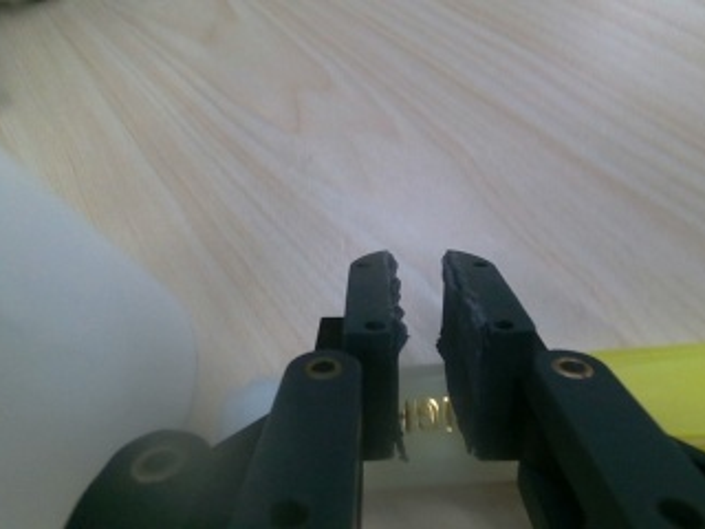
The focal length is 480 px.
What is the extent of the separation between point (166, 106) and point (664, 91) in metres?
0.181

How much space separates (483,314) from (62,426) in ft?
0.266

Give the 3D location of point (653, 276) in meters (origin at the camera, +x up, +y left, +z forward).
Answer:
(-0.003, -0.074, 0.114)

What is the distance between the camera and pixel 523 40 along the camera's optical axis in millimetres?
168

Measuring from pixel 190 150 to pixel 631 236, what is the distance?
0.491ft

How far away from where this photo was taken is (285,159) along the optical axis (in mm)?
166

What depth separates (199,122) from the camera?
7.41 inches

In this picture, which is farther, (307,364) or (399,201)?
(399,201)

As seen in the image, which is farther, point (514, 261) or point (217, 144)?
point (217, 144)

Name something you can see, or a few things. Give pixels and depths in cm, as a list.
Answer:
- white wall [18, 331]: 8.2 cm

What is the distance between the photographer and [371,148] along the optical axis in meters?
0.159

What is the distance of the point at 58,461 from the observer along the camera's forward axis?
3.75 inches

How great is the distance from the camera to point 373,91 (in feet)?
0.567

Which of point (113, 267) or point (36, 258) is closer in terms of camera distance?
point (36, 258)

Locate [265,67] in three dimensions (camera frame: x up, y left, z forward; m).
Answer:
(0.080, 0.035, 0.196)

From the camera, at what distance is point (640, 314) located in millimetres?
111

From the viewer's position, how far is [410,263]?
5.24 inches

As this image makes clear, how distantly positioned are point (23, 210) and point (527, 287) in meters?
0.110
